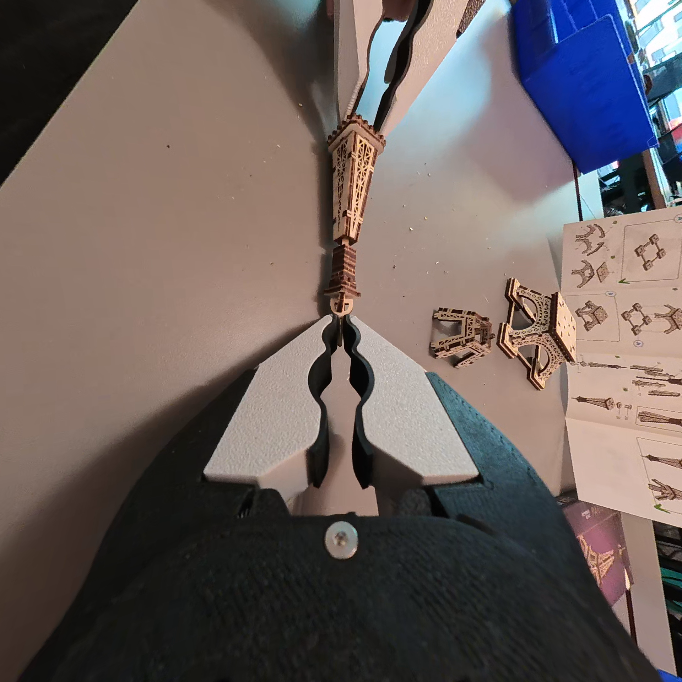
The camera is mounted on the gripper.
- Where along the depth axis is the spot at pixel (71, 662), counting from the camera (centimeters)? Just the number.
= 3.8
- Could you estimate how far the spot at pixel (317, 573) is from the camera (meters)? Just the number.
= 0.046
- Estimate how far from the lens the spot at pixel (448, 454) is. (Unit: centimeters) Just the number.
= 6.8
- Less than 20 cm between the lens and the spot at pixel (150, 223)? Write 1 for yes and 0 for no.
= 1
